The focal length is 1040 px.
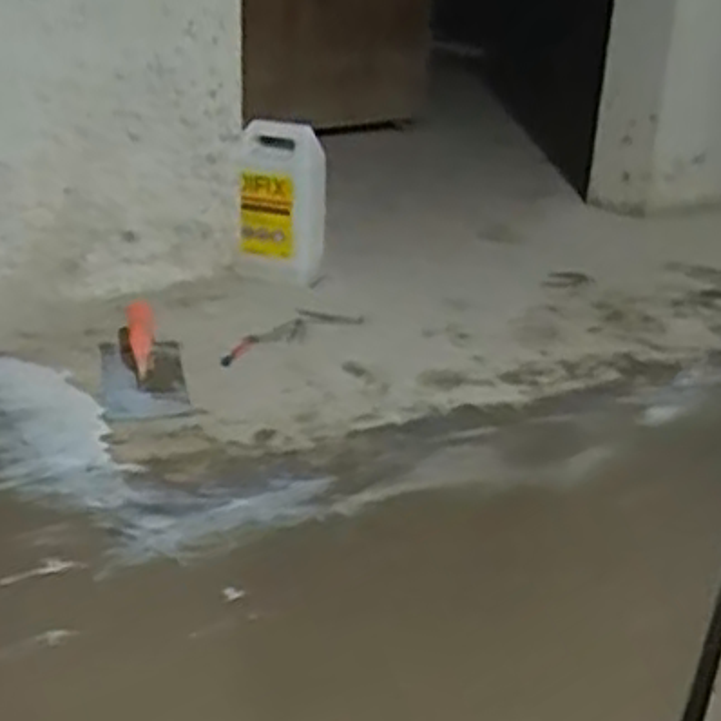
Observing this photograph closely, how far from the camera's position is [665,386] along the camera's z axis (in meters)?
1.49

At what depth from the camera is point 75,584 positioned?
40.55 inches

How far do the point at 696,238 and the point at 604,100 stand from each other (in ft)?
1.14

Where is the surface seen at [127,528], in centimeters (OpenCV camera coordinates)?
(-25.1, 18.1, 111.8)

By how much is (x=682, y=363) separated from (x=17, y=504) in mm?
972

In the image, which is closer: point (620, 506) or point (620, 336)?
point (620, 506)

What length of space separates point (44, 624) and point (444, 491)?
0.47 m

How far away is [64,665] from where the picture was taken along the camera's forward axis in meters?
0.93

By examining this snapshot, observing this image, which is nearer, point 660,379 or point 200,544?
point 200,544

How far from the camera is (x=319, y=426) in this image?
1358 mm

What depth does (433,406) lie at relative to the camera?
4.655 ft

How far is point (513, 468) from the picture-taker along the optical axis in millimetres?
1247

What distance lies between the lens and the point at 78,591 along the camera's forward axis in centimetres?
101.7

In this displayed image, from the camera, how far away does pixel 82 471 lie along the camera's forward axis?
1228 millimetres

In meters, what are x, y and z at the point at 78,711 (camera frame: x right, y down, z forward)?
(-0.242, 0.301, 0.891)

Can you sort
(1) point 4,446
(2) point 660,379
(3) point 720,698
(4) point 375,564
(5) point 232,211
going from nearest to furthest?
1. (3) point 720,698
2. (4) point 375,564
3. (1) point 4,446
4. (2) point 660,379
5. (5) point 232,211

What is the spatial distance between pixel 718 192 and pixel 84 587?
176.6 centimetres

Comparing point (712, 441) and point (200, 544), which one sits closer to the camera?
point (200, 544)

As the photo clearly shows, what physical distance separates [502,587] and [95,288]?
0.92 m

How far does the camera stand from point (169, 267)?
66.17 inches

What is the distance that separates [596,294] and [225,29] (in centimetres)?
85.0

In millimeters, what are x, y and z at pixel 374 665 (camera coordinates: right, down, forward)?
(12, 273, 944)

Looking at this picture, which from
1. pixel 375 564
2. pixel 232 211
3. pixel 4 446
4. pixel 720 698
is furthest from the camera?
pixel 232 211
